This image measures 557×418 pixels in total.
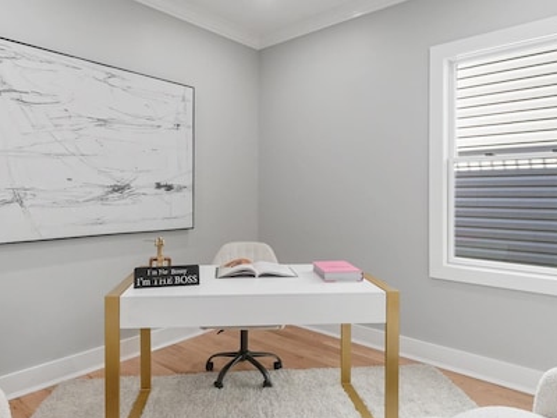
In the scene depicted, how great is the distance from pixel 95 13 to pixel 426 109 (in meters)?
2.37

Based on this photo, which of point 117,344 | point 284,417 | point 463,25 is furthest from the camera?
point 463,25

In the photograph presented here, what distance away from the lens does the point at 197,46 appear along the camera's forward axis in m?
3.26

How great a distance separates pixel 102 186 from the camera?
264cm

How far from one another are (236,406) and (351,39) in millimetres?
2751

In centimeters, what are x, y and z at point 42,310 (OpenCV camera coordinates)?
(-144, 61, 244)

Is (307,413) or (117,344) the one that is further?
(307,413)

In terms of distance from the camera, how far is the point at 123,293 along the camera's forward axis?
172 cm

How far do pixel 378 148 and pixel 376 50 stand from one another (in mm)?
755

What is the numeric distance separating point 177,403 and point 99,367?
0.80 meters

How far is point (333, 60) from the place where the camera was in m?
3.32

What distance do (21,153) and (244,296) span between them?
5.19ft

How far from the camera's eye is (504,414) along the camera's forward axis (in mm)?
1348

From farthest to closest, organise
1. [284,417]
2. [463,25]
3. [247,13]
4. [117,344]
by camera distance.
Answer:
[247,13] > [463,25] > [284,417] > [117,344]

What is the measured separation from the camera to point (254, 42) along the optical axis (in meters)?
3.74

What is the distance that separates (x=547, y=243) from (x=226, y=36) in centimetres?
290

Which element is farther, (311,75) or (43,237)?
(311,75)

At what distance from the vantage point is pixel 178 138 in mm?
3096

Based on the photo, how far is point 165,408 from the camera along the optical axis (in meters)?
2.20

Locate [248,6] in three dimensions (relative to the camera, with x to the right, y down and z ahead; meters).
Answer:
(-0.25, -1.64, 3.14)

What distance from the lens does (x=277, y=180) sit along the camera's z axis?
148 inches

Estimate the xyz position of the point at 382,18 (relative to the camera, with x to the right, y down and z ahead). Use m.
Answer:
(0.79, -1.46, 3.02)

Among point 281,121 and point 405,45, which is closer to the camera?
point 405,45
